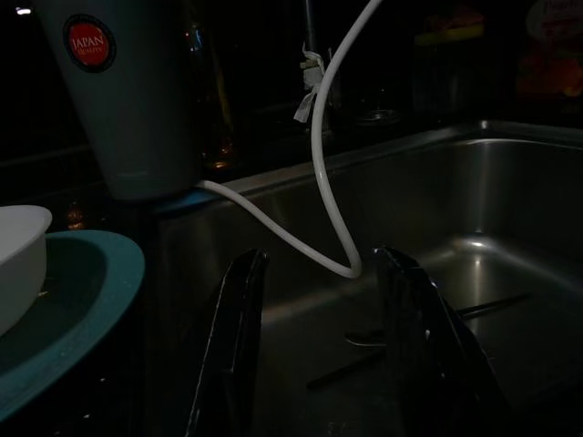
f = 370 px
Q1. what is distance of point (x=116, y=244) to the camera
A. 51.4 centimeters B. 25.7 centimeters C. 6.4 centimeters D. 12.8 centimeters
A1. B. 25.7 centimeters

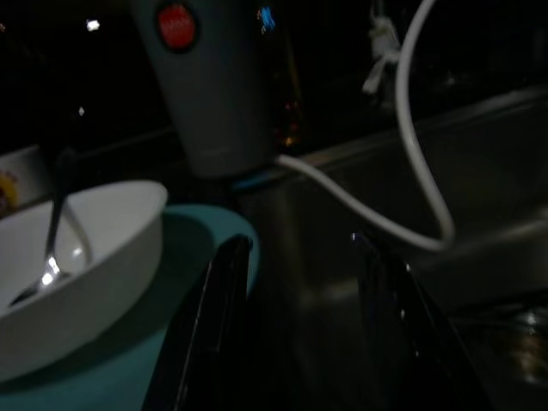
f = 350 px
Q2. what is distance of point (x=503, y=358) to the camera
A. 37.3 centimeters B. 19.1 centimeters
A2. A. 37.3 centimeters

